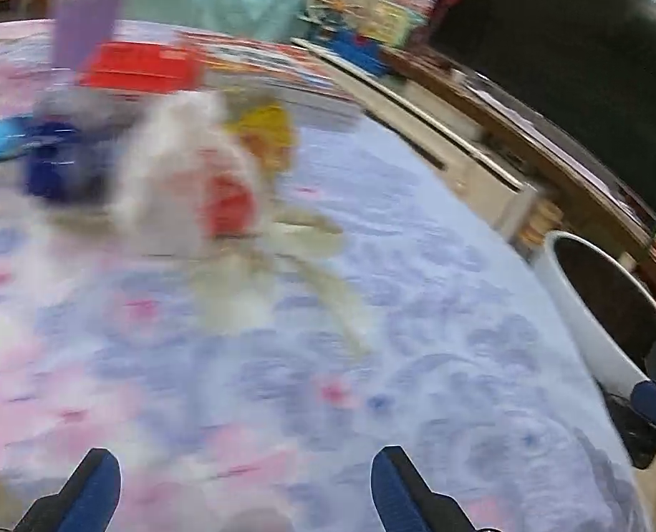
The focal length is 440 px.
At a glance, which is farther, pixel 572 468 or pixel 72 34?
pixel 72 34

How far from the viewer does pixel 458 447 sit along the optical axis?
0.563 ft

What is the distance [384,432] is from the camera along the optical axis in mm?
163

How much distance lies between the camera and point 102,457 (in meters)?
0.09

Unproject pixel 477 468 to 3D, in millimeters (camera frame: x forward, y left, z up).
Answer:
(167, -67, -82)

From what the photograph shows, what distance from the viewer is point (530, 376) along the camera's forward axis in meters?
0.23

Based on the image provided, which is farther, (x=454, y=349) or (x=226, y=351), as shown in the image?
(x=454, y=349)

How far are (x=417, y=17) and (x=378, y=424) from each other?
5.817 feet

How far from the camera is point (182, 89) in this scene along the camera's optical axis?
0.545 ft

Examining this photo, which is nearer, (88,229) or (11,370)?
(11,370)

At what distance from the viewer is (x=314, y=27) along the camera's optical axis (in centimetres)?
175.2

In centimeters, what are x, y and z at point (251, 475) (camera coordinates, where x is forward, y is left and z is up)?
(13.0, 2.3, -6.7)

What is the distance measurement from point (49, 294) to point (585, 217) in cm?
140.6

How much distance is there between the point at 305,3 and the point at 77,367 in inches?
77.10

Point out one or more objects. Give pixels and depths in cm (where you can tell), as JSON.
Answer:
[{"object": "crumpled white wrapper", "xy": [185, 184], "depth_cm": 16.6}, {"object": "TV", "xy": [614, 84]}, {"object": "floral cloth", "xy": [190, 370], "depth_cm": 15.1}]

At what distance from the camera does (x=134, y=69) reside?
6.50 inches

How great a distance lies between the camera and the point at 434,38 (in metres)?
1.44

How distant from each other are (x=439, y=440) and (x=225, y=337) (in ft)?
0.32
